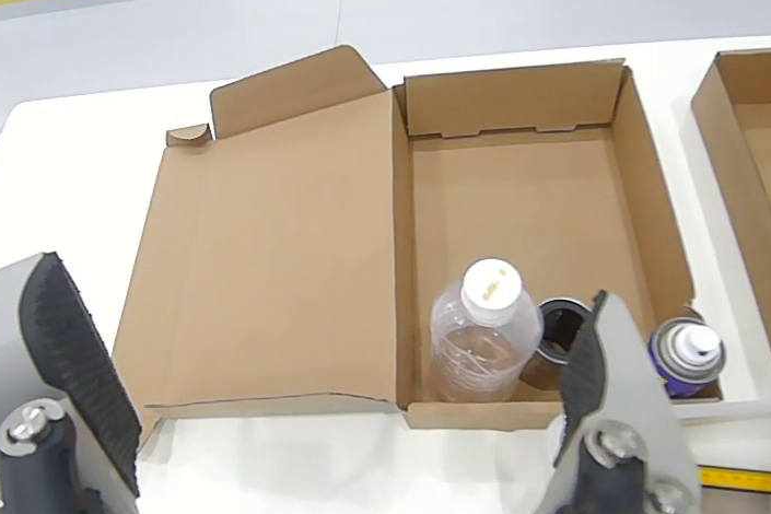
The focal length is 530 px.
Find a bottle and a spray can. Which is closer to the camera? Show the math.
Bottle: at (488, 325), depth ≈ 28.1 cm
Spray can: at (687, 349), depth ≈ 31.5 cm
Depths: 28.1 < 31.5
Closer: bottle
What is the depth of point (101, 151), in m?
0.62
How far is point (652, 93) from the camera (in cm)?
53.5
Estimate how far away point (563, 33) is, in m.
1.71
